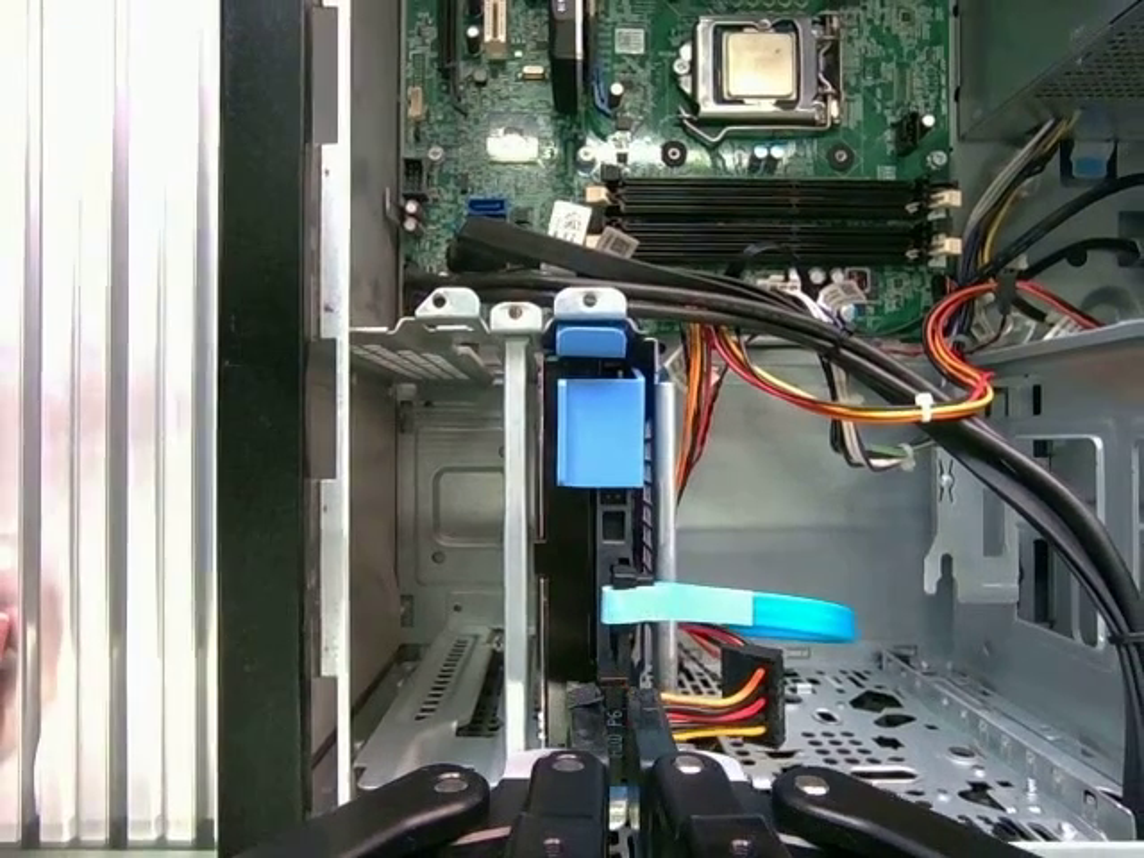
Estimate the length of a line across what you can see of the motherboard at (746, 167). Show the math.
Actual size ≈ 24.2 cm
Edge pixels: (404, 167), (948, 167)
Size in pixels = 948 - 404 = 544 px
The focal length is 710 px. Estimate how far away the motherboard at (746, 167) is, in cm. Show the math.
Depth = focal length * actual size / size in pixels = 710 * 24.2 / 544 = 31.6 cm
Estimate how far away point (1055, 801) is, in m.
0.20
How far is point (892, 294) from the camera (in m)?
0.32
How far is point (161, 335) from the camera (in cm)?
32.6
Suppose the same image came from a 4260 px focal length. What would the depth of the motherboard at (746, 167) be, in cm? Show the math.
Depth = focal length * actual size / size in pixels = 4260 * 24.2 / 544 = 189.5 cm
